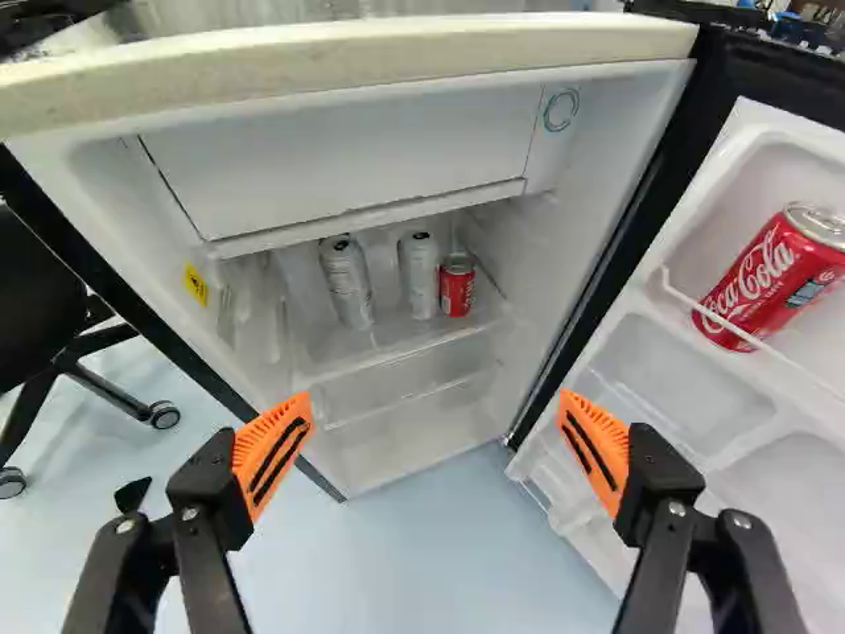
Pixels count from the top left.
What's the actual width across the small red can at column 456, row 285?
=> Around 56 mm
how long is the small red can at column 456, row 285 actually, not in the image
=> Around 108 mm
Give me the depth of the larger red can at column 778, row 278.
=> Around 198 mm
How far apart are the larger red can at column 778, row 278 and the small red can at column 456, row 285 in real space, point to point?
=> Around 363 mm
